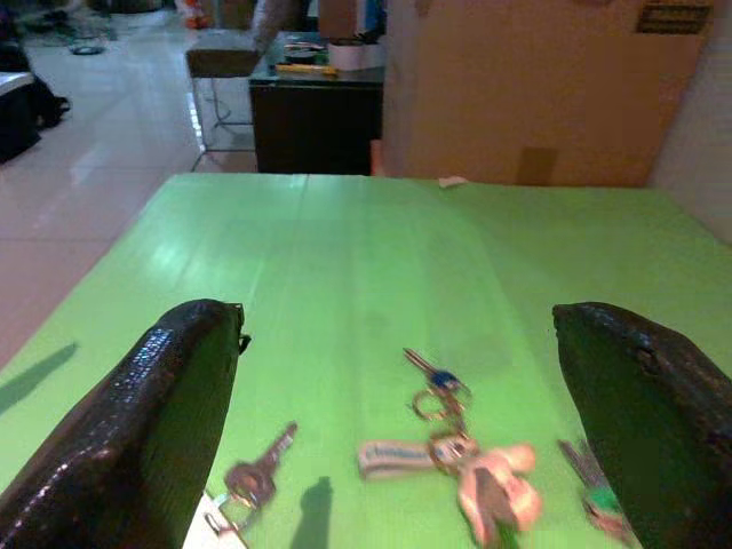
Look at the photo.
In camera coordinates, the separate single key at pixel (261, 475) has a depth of 9.6 inches.
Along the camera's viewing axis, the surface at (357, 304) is 14.5 inches out.
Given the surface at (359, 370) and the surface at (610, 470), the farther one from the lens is the surface at (359, 370).
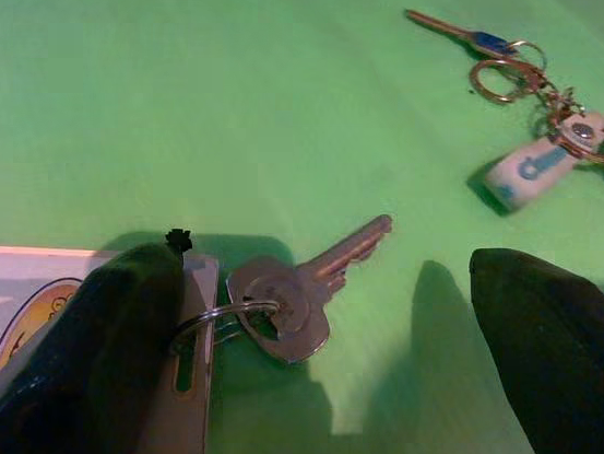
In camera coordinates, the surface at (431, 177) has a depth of 5.5 inches.
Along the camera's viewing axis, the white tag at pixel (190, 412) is 3.5 inches out.
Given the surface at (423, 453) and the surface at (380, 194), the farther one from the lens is the surface at (380, 194).
